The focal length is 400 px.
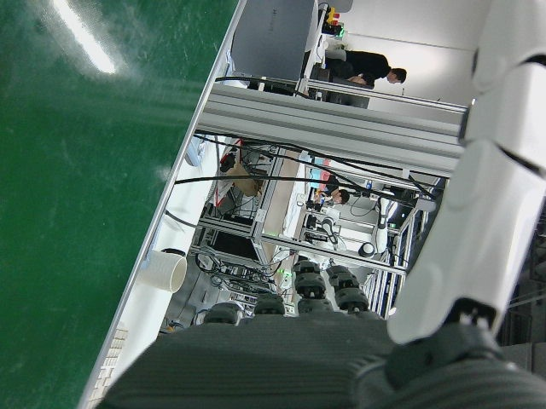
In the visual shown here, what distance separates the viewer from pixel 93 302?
26.2 centimetres

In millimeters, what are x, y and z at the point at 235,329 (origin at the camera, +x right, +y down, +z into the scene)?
(-10, 31, 99)

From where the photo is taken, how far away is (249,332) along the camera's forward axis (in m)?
0.097

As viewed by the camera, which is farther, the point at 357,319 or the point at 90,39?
the point at 90,39

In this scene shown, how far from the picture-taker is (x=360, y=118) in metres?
0.520

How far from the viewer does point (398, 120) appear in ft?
1.674

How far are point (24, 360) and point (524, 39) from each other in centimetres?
25.1

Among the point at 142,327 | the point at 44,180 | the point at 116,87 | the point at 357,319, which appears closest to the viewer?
the point at 357,319

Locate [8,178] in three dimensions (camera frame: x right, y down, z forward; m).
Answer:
(-0.114, -0.012, 0.170)

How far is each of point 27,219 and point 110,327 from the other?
0.136 meters

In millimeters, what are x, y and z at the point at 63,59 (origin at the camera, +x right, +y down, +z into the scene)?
(-98, -69, 184)

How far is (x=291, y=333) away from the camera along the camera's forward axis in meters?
0.098

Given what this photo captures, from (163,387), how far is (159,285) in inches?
34.75

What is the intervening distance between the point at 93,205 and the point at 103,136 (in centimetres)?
4.1

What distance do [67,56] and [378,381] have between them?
0.192m

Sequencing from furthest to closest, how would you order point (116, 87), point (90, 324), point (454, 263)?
point (90, 324), point (116, 87), point (454, 263)

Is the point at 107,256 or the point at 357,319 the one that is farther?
the point at 107,256

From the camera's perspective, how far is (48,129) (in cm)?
18.5

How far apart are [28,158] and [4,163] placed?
0.043ft

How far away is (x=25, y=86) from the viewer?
166mm

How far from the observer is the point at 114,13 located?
0.212 m

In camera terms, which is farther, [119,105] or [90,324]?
[90,324]

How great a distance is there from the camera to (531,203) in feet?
0.227
